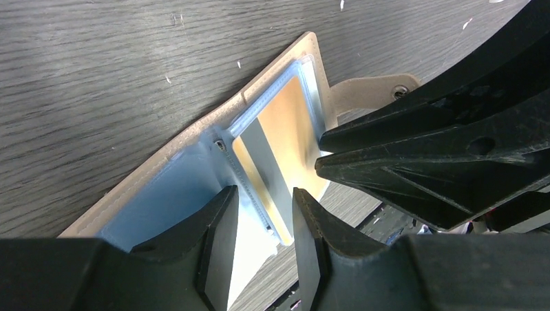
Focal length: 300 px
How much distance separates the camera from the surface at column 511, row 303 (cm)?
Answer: Depth: 3.0cm.
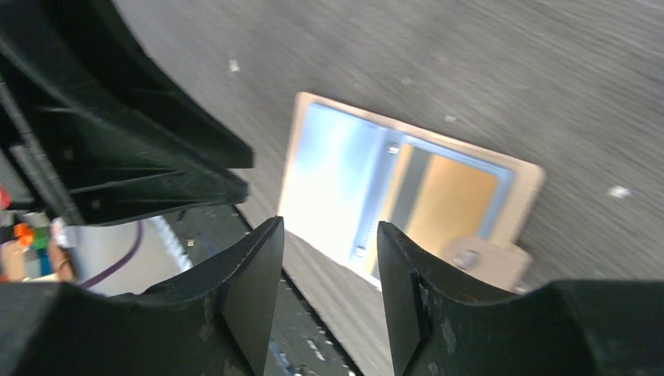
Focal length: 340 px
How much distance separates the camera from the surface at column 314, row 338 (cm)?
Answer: Depth: 26.7cm.
